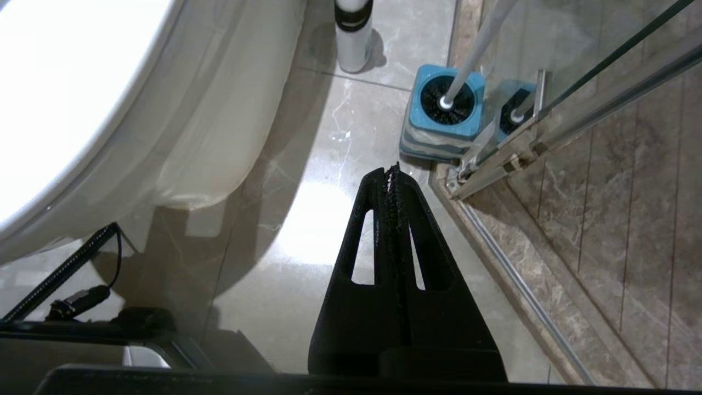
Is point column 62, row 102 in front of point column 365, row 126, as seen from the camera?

yes

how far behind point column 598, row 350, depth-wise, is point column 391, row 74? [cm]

Estimated 12.6 cm.

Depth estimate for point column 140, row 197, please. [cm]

It's roughly 37.2 cm from the lens.

